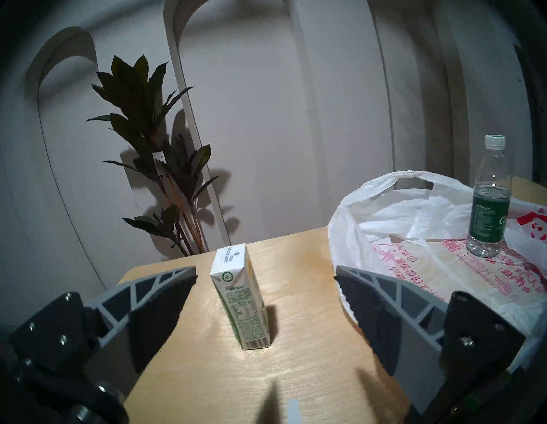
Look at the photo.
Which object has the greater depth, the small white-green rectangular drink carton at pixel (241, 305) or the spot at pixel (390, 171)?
the spot at pixel (390, 171)
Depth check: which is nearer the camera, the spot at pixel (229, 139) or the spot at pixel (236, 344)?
the spot at pixel (236, 344)
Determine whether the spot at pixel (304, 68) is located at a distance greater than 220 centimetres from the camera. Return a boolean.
false
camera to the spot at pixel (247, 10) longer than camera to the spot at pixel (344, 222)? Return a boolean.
true
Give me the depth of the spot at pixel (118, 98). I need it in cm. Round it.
85 centimetres
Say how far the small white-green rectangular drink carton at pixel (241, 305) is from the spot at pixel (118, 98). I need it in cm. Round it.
112 centimetres
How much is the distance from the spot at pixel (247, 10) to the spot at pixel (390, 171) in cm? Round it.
149 centimetres
